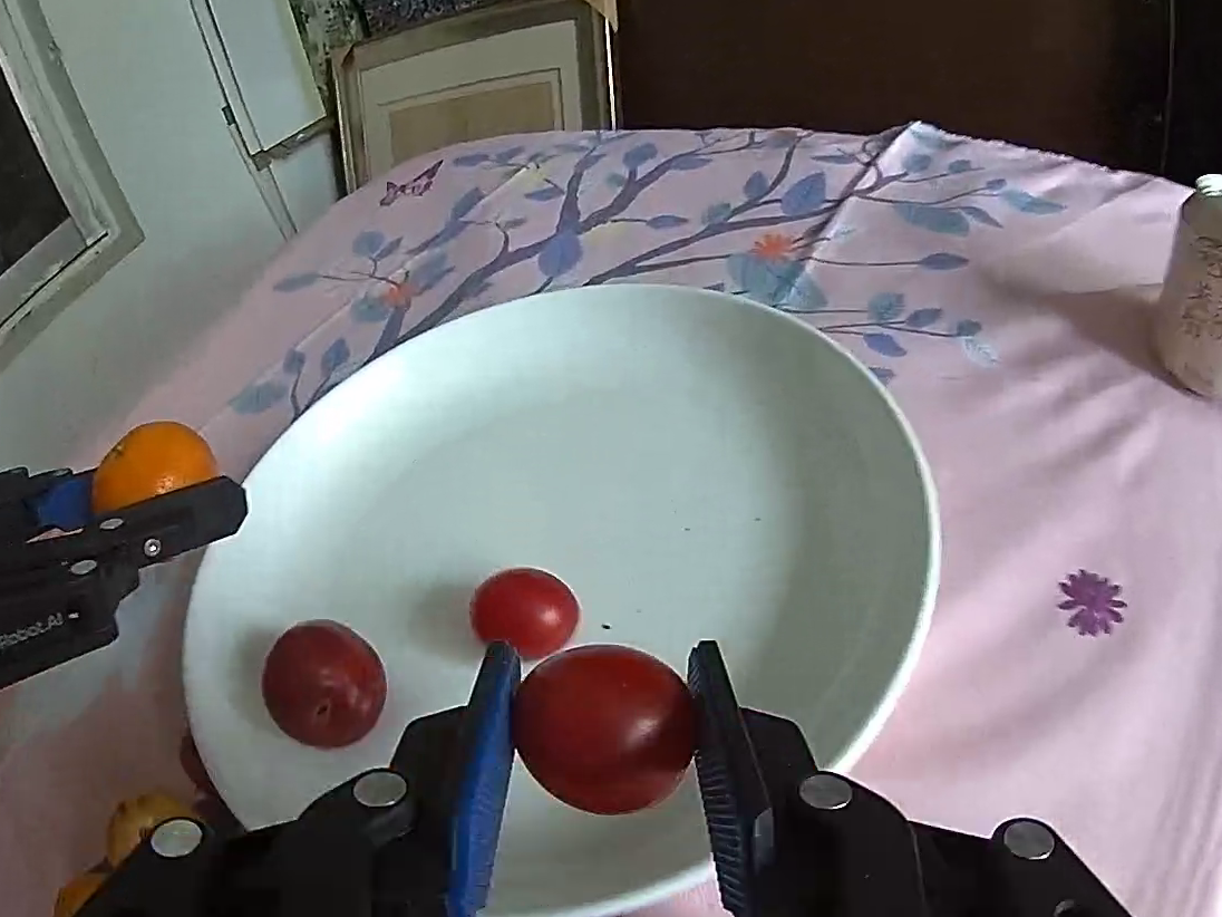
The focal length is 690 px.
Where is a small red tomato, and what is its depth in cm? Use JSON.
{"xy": [524, 610], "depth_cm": 19.4}
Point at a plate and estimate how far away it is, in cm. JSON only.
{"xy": [658, 421], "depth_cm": 26.6}
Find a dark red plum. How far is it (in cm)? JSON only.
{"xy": [608, 727], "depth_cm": 10.3}
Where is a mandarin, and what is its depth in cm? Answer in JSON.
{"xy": [151, 460], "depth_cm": 17.7}
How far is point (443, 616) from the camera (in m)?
0.229
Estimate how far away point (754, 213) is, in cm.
38.0
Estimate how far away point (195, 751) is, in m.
0.214
